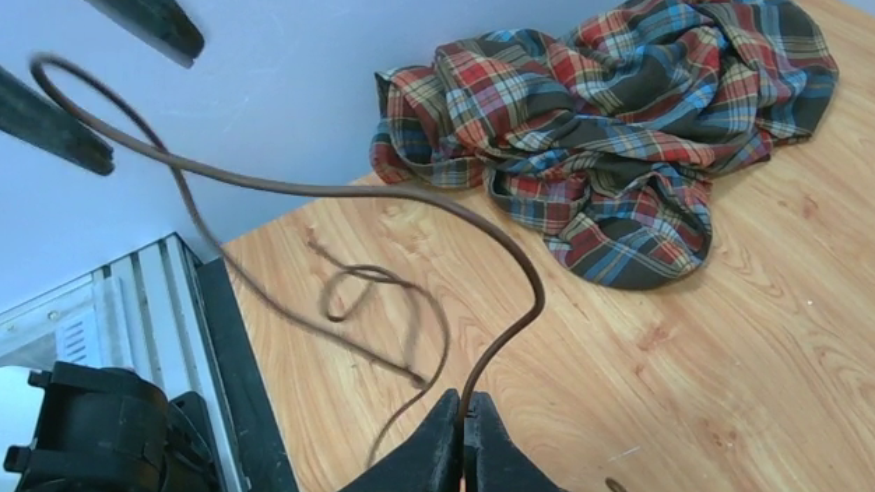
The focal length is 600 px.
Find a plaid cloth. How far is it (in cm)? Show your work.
Pixel: (598, 120)
Opposite edges: (373, 142), (796, 142)
Span in the image = 796 − 373 = 423 px
Physical span ≈ 38.0 cm
Distance from the camera = focal length × physical span ÷ span in the image = 600 × 38.0 ÷ 423 = 53.9 cm
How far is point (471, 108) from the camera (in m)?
0.503
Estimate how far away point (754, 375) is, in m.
0.422
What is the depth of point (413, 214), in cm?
57.3
